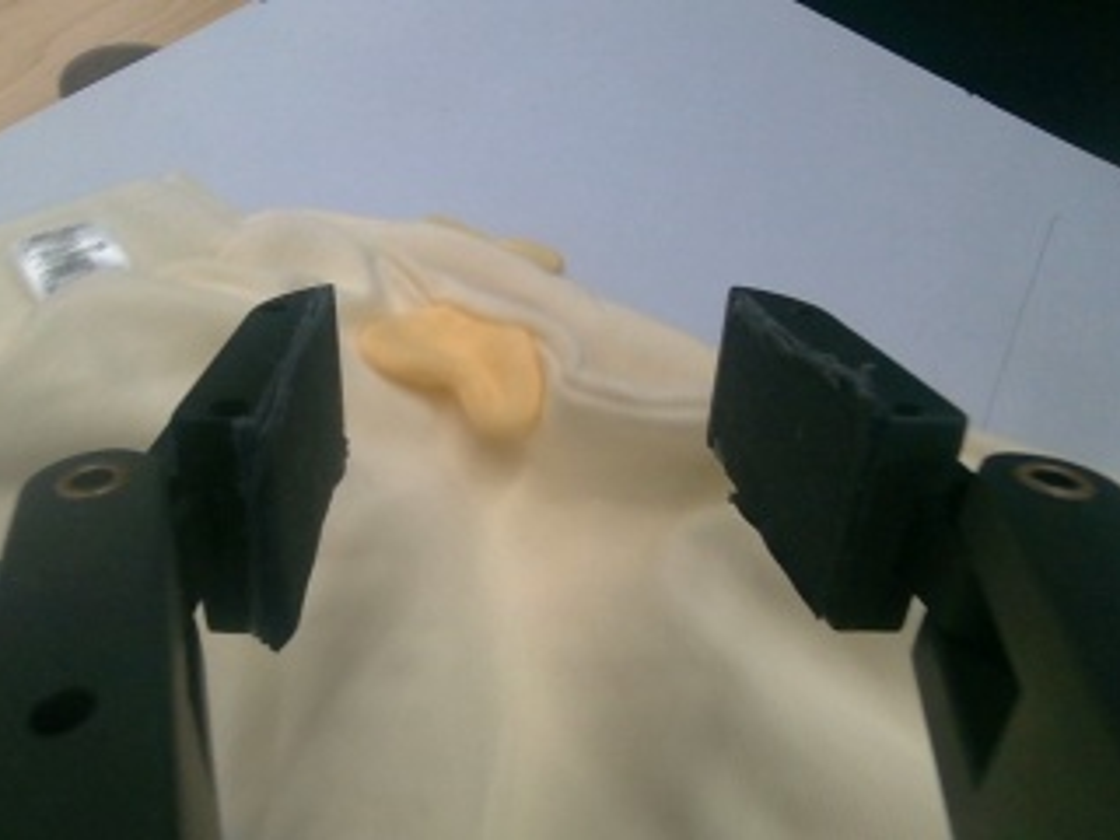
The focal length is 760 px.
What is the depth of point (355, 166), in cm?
25.1
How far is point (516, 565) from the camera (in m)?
0.169
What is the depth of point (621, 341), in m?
0.211
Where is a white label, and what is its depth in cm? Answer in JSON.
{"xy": [68, 253], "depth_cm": 15.5}
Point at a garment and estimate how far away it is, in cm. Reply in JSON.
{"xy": [558, 673], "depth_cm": 16.0}
